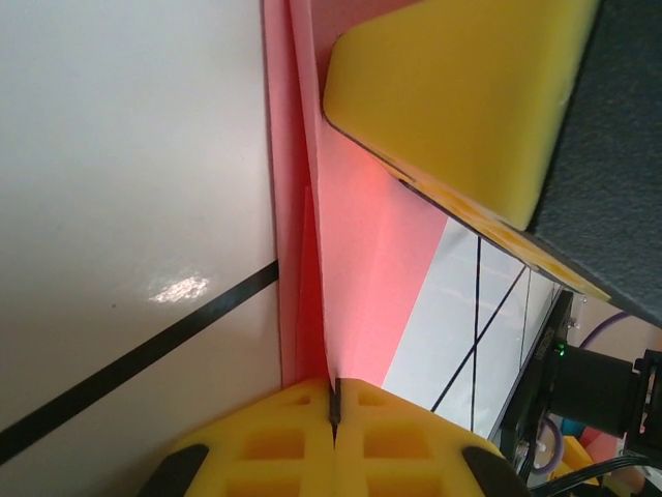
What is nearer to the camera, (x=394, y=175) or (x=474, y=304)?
(x=394, y=175)

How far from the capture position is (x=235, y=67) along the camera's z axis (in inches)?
2.50

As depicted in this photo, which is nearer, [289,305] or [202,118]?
[202,118]

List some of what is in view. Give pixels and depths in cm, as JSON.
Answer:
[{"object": "pink paper", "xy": [362, 238], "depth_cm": 9.6}]

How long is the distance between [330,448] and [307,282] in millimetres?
32

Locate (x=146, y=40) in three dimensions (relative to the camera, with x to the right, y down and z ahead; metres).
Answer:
(-0.024, -0.027, 0.052)

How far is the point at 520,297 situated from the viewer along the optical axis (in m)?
0.262

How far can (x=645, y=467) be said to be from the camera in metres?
0.291

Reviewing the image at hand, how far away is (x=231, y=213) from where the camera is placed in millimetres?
68

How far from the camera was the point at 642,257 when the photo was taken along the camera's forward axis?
55mm

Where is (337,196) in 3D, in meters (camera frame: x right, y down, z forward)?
(0.002, -0.011, 0.085)

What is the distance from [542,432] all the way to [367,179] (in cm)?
42.0

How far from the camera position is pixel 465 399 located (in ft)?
0.666

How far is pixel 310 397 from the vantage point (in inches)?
3.21

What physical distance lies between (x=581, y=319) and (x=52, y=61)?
540 millimetres

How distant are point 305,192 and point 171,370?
0.039 m

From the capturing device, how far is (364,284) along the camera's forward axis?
10.2 centimetres

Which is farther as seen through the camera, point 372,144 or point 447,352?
point 447,352
